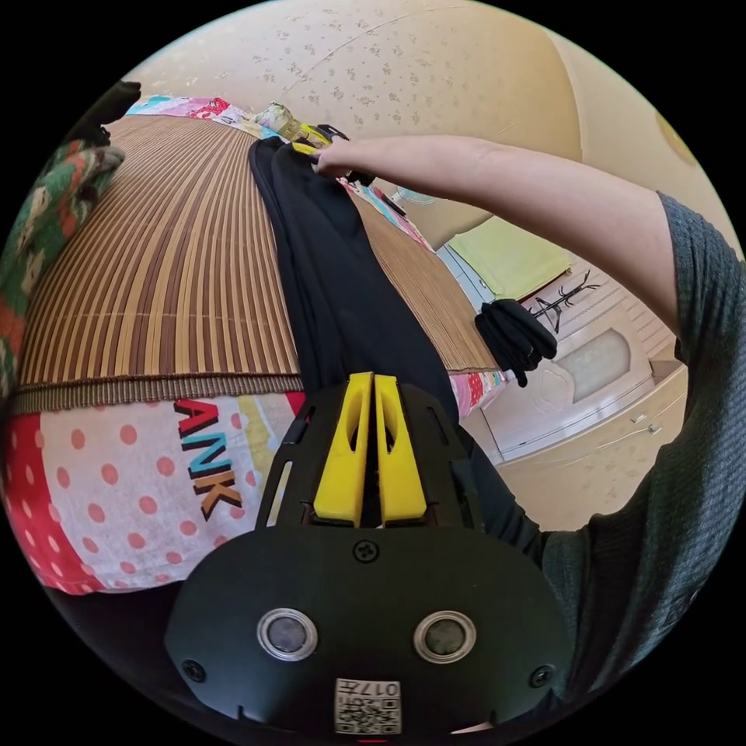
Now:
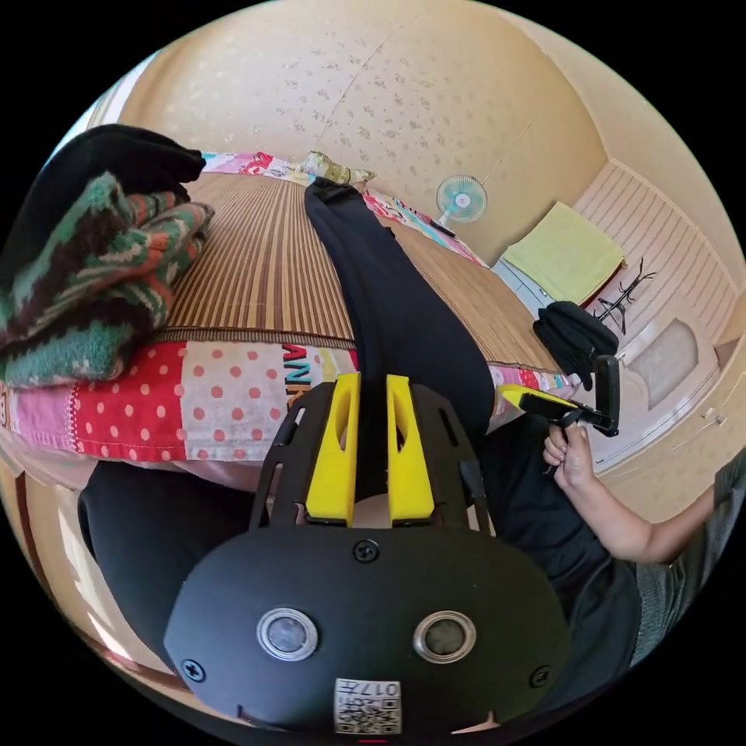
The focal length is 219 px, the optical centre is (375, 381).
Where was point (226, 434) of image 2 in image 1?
[135, 564]
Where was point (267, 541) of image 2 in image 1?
on the gripper
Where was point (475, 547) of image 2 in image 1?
on the gripper
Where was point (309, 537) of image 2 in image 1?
on the gripper
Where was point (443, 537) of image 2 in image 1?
on the gripper
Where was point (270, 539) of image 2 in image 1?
on the gripper
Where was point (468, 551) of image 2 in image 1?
on the gripper
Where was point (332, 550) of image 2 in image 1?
on the gripper
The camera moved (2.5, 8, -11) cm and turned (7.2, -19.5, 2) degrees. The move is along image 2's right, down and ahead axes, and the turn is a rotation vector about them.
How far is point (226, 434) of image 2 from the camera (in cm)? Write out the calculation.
In image 1: (135, 564)
Lens distortion: too large to triangulate
Estimated depth ≈ 19.5 cm
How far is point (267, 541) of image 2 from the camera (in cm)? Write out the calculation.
In image 1: it moves with the camera, so can't triangulate
Estimated depth ≈ 4.7 cm
